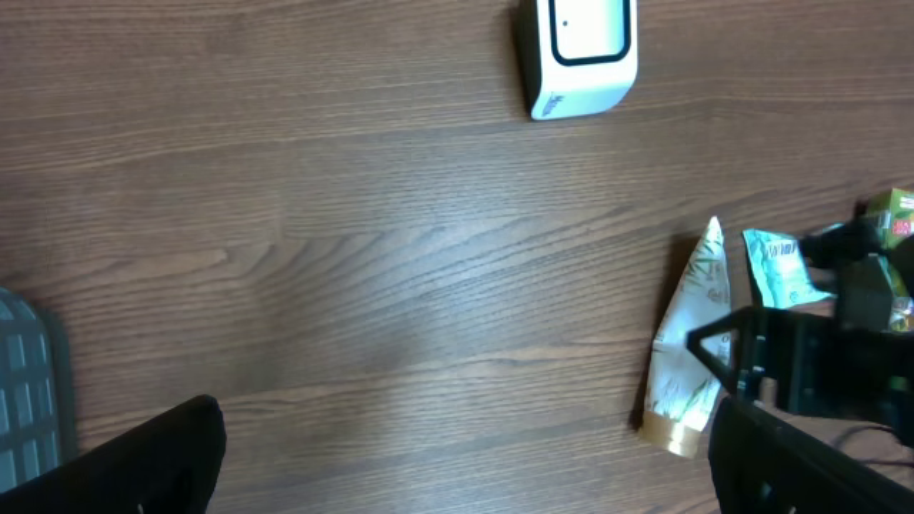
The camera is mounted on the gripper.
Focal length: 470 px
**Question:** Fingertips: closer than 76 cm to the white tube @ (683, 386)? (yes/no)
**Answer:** Yes

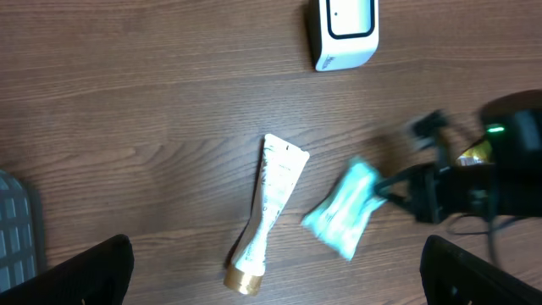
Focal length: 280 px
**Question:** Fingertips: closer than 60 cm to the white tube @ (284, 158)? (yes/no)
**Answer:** Yes

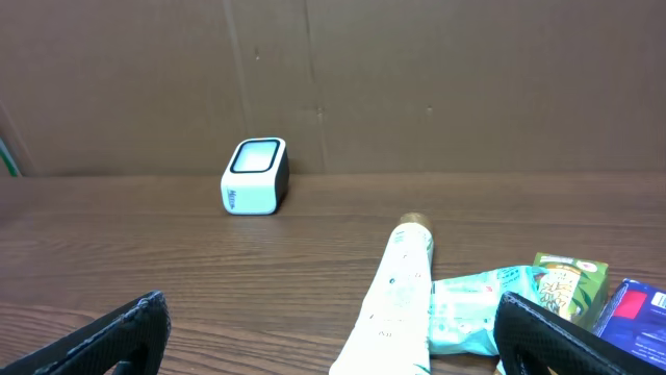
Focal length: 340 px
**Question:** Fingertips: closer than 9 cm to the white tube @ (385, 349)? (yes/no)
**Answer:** No

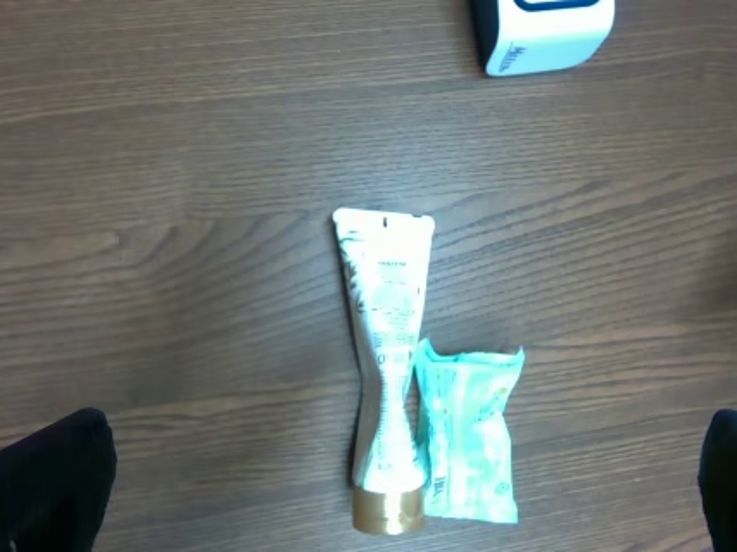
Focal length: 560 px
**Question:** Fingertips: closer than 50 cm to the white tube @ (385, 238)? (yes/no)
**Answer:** Yes

